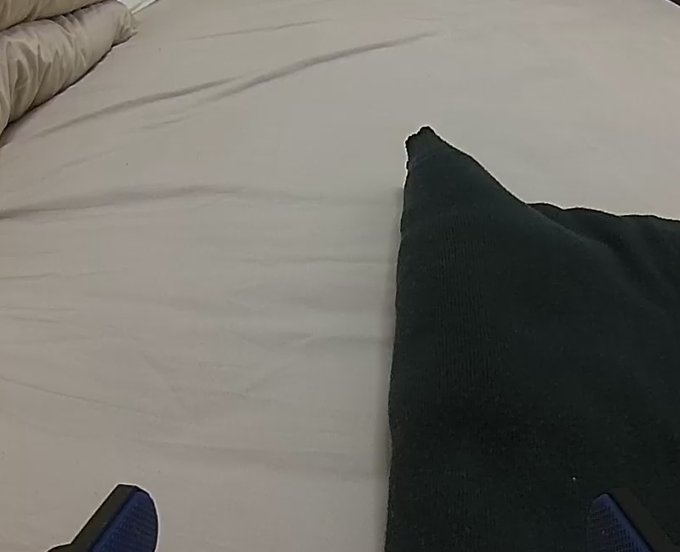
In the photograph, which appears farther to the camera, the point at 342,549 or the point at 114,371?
the point at 114,371

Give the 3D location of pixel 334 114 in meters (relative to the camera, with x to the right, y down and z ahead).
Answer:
(-0.007, -0.163, 0.515)

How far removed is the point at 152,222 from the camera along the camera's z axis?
40.0cm

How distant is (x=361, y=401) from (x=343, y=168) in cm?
22.7

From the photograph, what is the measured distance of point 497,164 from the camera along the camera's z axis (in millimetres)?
440

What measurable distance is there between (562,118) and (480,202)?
0.270 meters

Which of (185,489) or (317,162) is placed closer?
(185,489)

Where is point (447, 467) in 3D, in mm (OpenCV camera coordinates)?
(46, 81, 212)

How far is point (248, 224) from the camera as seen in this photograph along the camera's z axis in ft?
1.273

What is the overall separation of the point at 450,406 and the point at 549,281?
0.323ft

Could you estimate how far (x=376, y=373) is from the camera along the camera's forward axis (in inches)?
11.23

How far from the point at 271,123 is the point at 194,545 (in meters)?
0.402

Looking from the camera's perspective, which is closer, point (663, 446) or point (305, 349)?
point (663, 446)

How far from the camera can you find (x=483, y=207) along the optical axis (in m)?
0.316

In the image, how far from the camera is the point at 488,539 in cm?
18.7

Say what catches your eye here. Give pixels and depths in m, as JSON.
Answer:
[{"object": "grey bed sheet", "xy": [218, 321], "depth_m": 0.316}, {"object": "dark knitted garment", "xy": [601, 389], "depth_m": 0.228}]

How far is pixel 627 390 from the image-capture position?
0.743 feet

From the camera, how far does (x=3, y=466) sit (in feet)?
0.811
